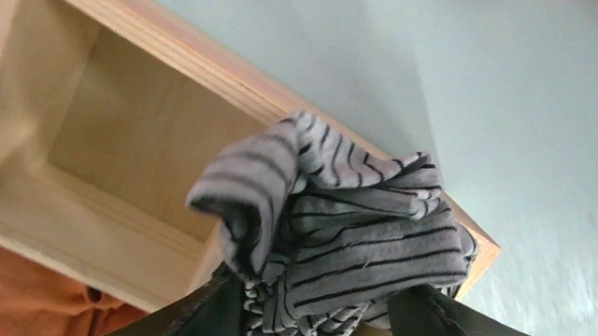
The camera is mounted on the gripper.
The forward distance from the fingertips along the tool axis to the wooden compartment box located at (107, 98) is 2 in.
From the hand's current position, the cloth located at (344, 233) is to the right.
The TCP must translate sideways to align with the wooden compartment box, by 3 in left.
